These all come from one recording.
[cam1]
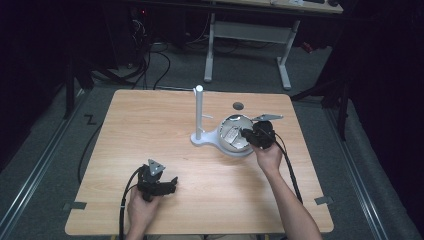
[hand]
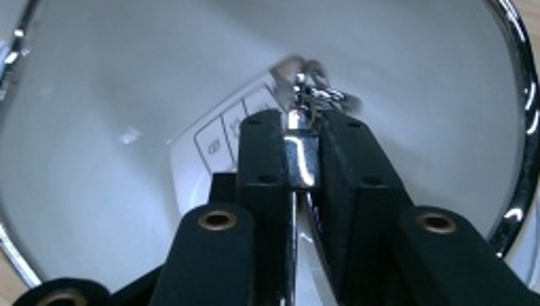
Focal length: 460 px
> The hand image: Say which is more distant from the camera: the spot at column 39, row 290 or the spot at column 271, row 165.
The spot at column 271, row 165.
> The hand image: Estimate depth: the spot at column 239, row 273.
0.063 m.
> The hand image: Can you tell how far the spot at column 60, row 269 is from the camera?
The spot at column 60, row 269 sits about 0.112 m away.
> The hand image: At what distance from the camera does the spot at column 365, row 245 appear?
I'd say 0.081 m.
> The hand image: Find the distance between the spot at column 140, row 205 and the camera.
0.154 m.
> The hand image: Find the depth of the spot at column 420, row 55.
Depth: 0.129 m.
